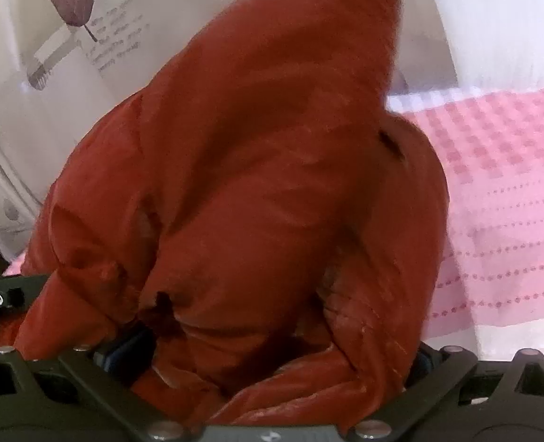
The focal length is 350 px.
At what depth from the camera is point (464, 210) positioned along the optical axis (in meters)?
0.245

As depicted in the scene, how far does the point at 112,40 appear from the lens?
41.2cm

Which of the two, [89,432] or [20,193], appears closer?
[89,432]

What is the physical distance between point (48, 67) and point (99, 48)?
0.179m

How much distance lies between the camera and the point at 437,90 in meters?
0.398

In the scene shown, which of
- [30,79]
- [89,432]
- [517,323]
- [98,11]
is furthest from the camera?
[30,79]

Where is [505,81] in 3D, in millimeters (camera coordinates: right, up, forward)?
(291, 183, 350)

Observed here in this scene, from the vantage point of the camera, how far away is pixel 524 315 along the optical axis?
15.6 centimetres

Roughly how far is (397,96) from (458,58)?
3.88 inches

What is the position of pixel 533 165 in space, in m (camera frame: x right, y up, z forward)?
(0.225, 0.053, 0.243)

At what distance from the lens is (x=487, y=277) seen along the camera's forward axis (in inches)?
7.44

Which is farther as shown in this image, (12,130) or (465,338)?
(12,130)

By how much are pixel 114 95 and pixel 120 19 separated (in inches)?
5.21

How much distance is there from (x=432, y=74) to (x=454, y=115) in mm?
70

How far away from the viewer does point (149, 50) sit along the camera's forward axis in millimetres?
409

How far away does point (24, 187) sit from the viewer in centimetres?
71.2

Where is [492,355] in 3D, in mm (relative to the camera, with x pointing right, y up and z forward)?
(115, -68, 149)

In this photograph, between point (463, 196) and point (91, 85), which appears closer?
point (463, 196)

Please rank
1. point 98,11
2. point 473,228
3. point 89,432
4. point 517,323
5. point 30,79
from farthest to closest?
point 30,79 > point 98,11 > point 473,228 > point 517,323 > point 89,432

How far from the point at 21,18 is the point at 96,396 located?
0.705 m

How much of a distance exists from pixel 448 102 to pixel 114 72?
45.7cm

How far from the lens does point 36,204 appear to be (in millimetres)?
734

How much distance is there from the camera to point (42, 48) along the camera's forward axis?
48.1 cm
